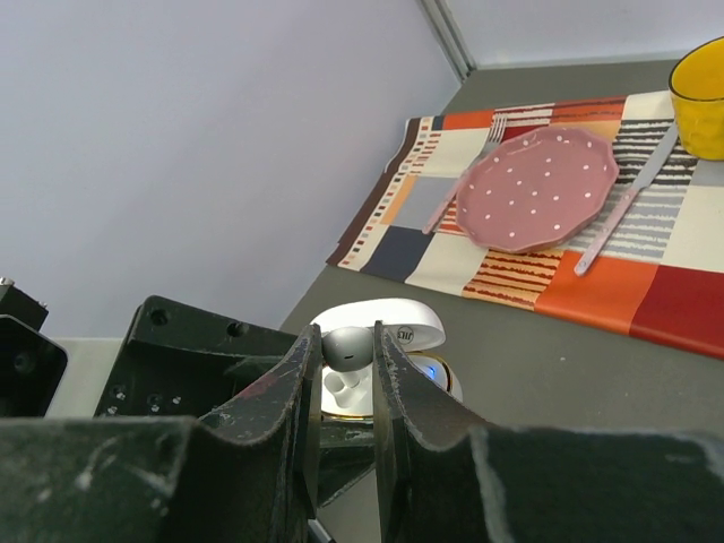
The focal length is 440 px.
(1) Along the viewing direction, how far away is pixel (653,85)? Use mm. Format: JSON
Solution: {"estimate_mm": 550}
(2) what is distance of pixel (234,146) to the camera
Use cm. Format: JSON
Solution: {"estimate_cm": 63.8}
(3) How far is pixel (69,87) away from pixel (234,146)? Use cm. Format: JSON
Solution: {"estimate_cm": 20.5}
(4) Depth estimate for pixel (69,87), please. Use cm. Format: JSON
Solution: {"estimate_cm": 50.5}
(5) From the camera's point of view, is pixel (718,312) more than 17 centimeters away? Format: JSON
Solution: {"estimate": true}
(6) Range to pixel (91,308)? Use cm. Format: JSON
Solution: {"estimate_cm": 59.0}
